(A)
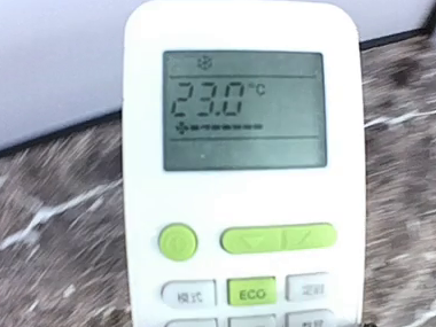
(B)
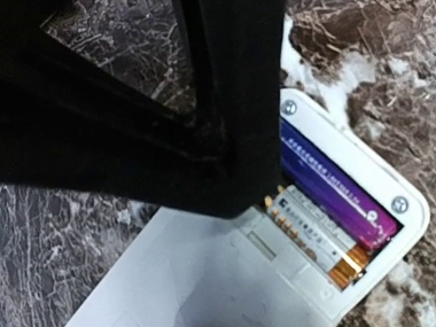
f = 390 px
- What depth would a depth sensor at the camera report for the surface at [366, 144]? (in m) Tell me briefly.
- Maybe 0.100 metres.
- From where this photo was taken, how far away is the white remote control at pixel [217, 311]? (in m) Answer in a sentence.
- It's 0.095 metres away.
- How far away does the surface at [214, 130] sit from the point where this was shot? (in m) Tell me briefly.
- Somewhere near 0.076 metres.
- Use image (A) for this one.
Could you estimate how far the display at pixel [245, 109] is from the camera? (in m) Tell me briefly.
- 0.084 metres from the camera.
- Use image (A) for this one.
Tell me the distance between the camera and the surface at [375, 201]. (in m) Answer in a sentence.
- I'd say 0.446 metres.
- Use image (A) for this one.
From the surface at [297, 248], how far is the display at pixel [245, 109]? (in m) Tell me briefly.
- About 0.033 metres apart.
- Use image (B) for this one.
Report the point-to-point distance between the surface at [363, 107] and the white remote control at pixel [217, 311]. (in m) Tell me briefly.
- 0.066 metres
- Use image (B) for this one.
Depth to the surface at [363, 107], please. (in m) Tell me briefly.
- About 0.101 metres from the camera.
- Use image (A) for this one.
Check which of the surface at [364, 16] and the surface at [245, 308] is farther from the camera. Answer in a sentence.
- The surface at [364, 16] is the farther one.
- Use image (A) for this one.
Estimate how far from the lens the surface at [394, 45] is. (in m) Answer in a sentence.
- The camera is 0.670 metres from the surface at [394, 45].
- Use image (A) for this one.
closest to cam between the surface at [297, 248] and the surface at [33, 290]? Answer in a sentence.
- It's the surface at [297, 248].
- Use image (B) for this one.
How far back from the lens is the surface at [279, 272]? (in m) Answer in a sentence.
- It's 0.091 metres away.
